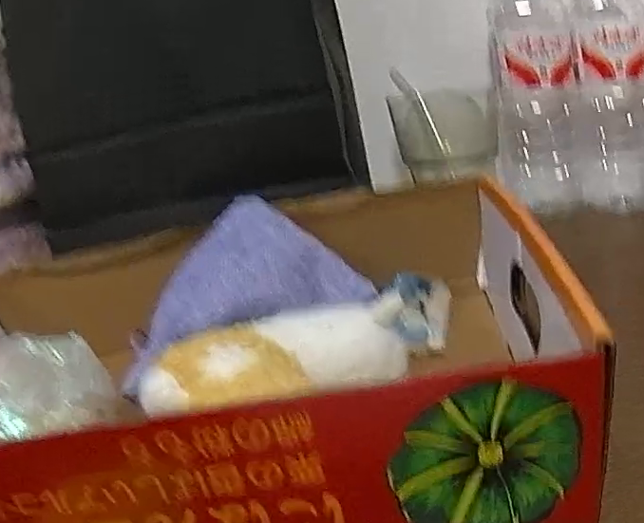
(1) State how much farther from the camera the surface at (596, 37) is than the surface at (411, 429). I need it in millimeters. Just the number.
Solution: 303
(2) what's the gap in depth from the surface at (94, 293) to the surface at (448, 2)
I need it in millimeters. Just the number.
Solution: 132
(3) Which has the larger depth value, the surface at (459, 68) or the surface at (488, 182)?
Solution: surface at (459, 68)
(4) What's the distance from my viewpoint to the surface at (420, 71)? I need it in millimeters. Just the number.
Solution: 588
